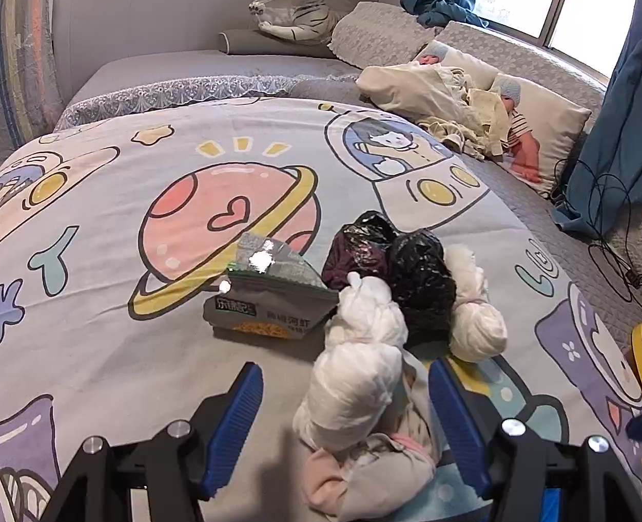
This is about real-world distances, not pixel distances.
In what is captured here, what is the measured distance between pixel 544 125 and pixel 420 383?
3.499 feet

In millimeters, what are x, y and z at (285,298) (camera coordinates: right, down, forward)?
(-17, 18, 149)

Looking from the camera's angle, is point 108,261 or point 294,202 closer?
point 108,261

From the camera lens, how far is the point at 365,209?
278mm

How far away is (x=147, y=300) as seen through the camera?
0.175 m

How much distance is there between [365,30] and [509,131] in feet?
4.059

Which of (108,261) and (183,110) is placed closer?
(108,261)

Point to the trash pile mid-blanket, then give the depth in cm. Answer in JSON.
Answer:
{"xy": [357, 391], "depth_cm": 9.9}

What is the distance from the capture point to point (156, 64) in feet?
3.957

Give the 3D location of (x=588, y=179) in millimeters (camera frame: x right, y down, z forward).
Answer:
(848, -288, 718)

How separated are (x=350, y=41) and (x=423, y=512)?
214.1 cm

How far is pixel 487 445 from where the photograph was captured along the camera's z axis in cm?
6.2

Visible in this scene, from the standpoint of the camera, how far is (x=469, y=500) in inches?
4.51

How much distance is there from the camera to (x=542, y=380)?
0.172 m

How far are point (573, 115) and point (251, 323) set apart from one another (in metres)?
1.136

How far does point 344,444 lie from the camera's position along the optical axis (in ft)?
0.357

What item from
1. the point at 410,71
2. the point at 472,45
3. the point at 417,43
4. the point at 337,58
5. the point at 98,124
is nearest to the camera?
the point at 98,124

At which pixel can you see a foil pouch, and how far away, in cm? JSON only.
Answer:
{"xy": [268, 292], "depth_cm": 15.0}

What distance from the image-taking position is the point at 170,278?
0.622 ft
